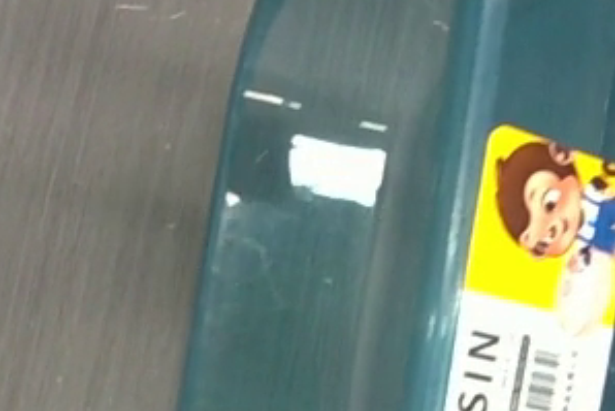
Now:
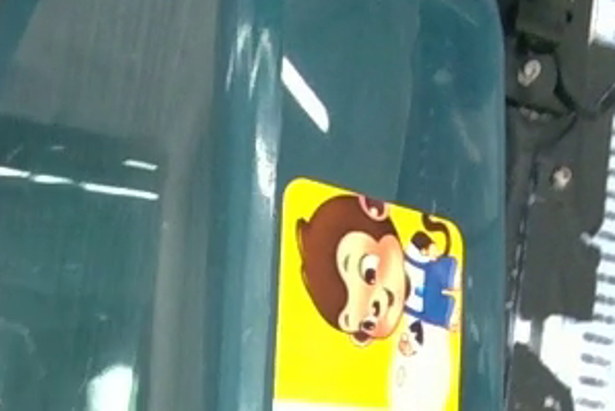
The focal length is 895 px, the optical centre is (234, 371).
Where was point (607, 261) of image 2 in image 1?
out of view
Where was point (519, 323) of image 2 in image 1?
out of view
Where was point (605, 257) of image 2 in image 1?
out of view
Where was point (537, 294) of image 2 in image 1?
out of view
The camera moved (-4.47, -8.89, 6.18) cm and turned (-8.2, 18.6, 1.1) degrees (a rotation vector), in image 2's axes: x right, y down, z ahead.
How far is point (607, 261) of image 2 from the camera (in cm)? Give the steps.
Same point in image 1: out of view, so can't triangulate
Depth: about 45.5 cm
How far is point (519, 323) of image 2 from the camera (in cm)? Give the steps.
Same point in image 1: out of view, so can't triangulate
Depth: about 43.7 cm
